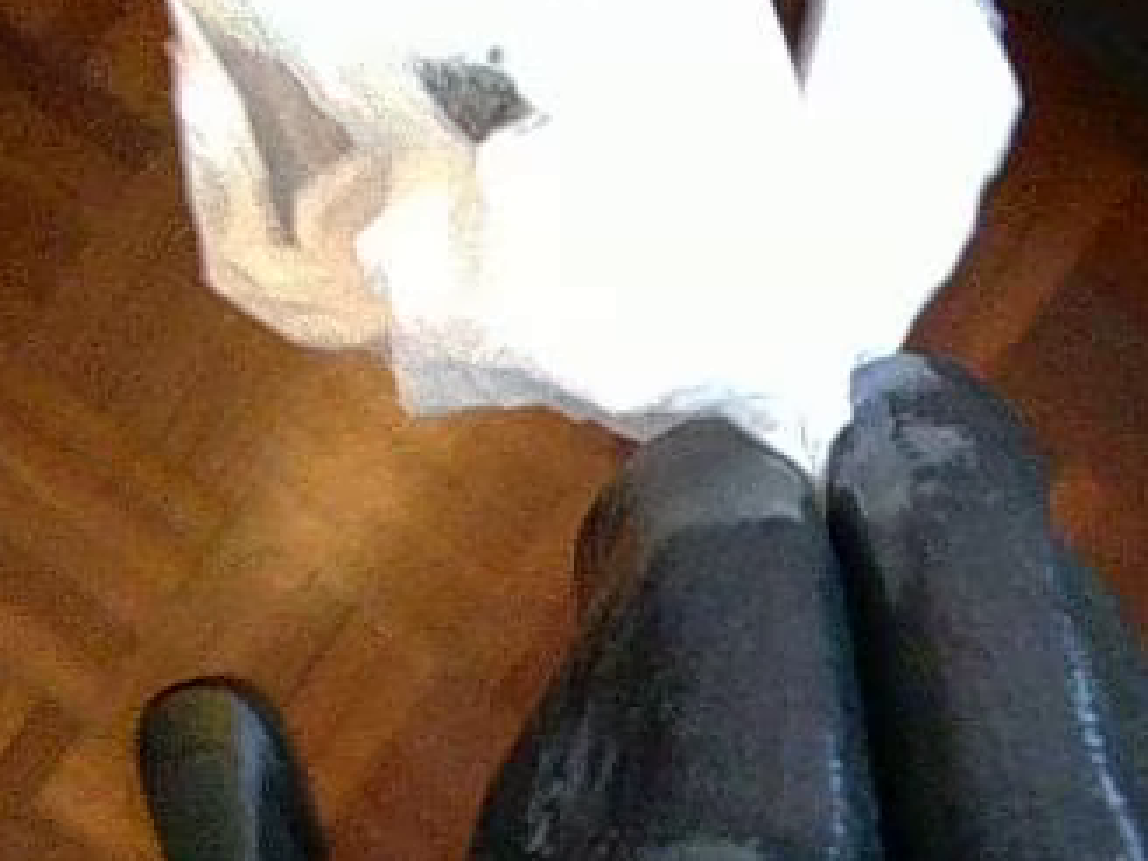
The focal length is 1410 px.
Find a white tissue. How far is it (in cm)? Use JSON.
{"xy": [509, 138], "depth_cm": 9.8}
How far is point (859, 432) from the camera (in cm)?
8.5
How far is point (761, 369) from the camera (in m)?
0.09
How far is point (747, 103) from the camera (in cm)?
10.0
